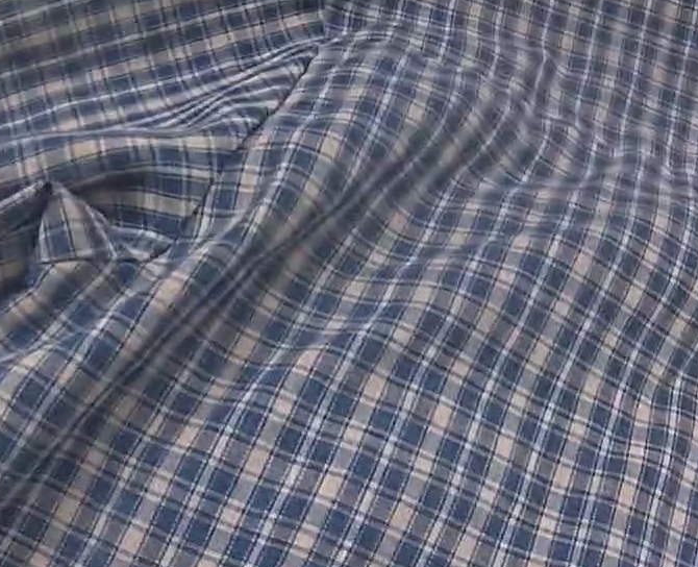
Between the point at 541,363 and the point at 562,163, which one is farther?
the point at 562,163

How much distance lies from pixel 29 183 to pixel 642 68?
198mm

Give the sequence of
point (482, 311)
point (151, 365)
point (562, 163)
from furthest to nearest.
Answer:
1. point (562, 163)
2. point (482, 311)
3. point (151, 365)

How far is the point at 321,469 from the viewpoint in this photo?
0.168 metres

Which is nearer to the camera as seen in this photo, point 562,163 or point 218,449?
point 218,449

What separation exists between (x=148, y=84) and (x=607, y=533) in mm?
176

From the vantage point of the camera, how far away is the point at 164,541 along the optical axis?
0.156 meters

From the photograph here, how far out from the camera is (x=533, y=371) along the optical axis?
0.623ft

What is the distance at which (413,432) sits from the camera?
17.6 centimetres

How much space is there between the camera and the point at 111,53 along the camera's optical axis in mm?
216

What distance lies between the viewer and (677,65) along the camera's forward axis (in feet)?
0.812

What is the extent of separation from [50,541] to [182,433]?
38mm

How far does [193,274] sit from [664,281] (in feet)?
0.408

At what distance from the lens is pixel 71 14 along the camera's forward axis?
0.206 m

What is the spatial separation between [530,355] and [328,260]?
0.056m

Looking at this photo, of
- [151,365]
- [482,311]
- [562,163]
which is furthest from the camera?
[562,163]

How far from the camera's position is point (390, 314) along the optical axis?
0.618 feet

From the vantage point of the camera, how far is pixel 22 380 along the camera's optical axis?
0.481 ft

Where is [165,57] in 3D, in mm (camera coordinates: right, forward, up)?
(-53, 223, 69)

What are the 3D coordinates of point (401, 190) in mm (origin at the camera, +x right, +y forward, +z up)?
(14, 207, 25)

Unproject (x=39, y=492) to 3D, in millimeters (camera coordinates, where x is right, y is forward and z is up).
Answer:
(-66, 152, -43)

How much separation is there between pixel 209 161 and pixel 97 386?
67mm
